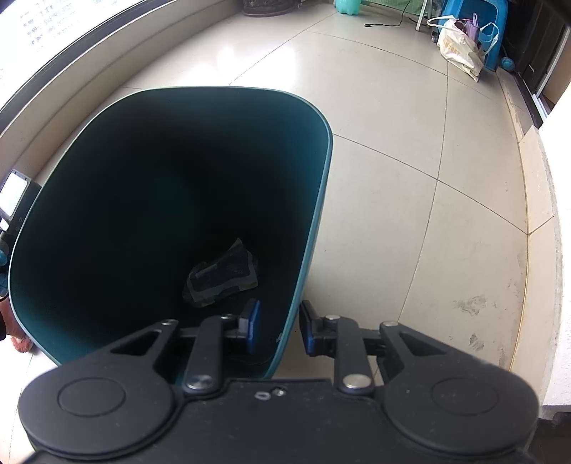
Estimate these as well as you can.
So how far is the spot at (x=84, y=271) from the spot at (x=116, y=55) in inches? A rough figure will do. Reply in plain English.
Answer: From the spot at (x=84, y=271) to the spot at (x=116, y=55) it is 38 inches.
Guess how far the spot at (x=140, y=350) is from the lens. Give it in inches. A rough figure will do. Reply in plain English.
Answer: The spot at (x=140, y=350) sits 3 inches from the camera.
Depth of the spot at (x=157, y=99) from the viewer in inches? A rough figure will do. Reply in plain English.
Answer: From the viewpoint of this photo, the spot at (x=157, y=99) is 7 inches away.
The spot at (x=63, y=170) vs the spot at (x=84, y=271), which is nearer the lens? Reply in plain English.
Answer: For the spot at (x=63, y=170) versus the spot at (x=84, y=271), closer to the camera is the spot at (x=63, y=170).
